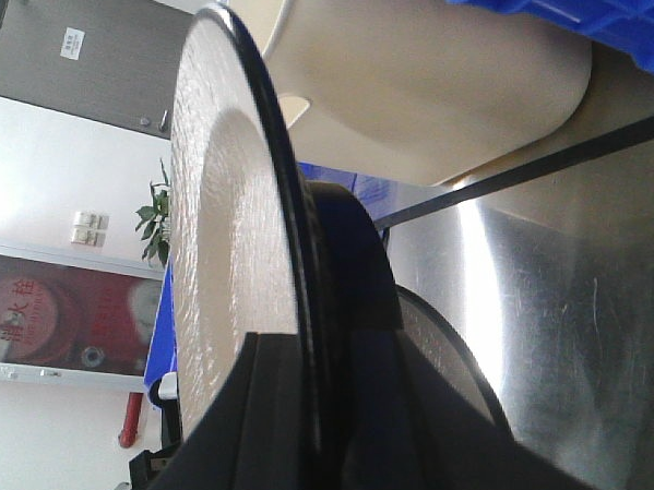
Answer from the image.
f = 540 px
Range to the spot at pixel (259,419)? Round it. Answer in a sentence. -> The estimated depth of the spot at pixel (259,419) from the camera is 0.09 meters.
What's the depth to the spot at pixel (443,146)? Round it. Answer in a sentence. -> Judging by eye, the spot at pixel (443,146) is 0.41 meters from the camera.
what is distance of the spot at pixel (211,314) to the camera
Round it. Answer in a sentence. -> The z-distance from the camera to the spot at pixel (211,314) is 0.25 meters.
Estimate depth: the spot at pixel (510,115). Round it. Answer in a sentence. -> The spot at pixel (510,115) sits 0.37 meters from the camera.
